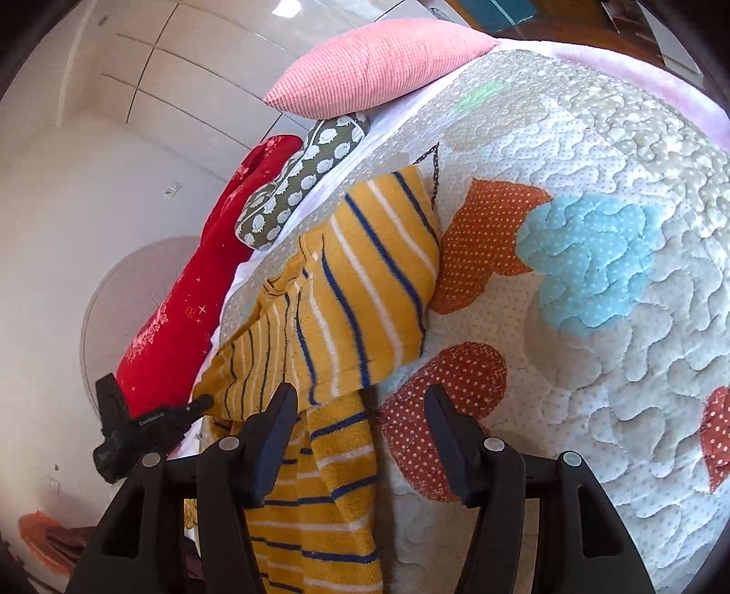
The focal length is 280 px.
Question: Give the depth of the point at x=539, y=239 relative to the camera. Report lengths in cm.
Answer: 13.7 cm from the camera.

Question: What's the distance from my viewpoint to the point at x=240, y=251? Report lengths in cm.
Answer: I'd say 79.8 cm.

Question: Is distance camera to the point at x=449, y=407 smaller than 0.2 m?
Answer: yep

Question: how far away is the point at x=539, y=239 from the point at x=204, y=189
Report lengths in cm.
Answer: Estimated: 251.1 cm.

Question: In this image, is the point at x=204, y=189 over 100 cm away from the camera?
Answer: yep

